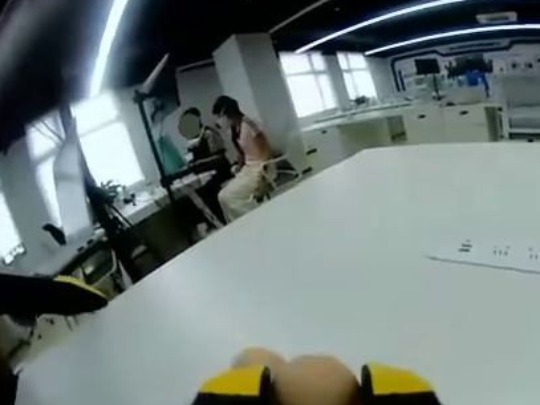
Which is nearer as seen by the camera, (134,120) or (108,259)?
(108,259)

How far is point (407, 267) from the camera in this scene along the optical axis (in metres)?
0.256

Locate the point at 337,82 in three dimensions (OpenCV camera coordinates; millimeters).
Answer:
(1407, -2721, 5724)

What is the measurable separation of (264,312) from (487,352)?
0.214 meters

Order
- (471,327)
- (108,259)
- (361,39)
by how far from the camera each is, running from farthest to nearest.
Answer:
(361,39) → (108,259) → (471,327)

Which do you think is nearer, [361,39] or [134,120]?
[134,120]

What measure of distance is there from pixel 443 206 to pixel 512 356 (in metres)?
0.276

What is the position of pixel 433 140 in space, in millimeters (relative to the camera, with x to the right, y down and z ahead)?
(1377, -584, 2072)

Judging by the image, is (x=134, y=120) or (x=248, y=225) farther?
(x=134, y=120)

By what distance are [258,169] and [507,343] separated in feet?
6.665

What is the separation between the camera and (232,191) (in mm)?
2120

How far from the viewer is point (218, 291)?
351 millimetres

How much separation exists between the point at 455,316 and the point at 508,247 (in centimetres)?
12.1

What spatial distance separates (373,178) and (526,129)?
189.7 centimetres

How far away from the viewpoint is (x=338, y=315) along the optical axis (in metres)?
0.229

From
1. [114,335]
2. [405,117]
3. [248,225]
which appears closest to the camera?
[114,335]

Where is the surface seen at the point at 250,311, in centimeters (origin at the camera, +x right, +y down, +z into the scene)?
(-2.4, 11.6, 28.5)

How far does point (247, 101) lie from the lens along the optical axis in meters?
3.977

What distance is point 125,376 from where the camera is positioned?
23.5 cm

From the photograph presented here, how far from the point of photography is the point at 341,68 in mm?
5707

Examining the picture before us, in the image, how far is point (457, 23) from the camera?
4005 mm

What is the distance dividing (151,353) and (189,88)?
4894 mm

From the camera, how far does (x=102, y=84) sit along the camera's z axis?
3.509m
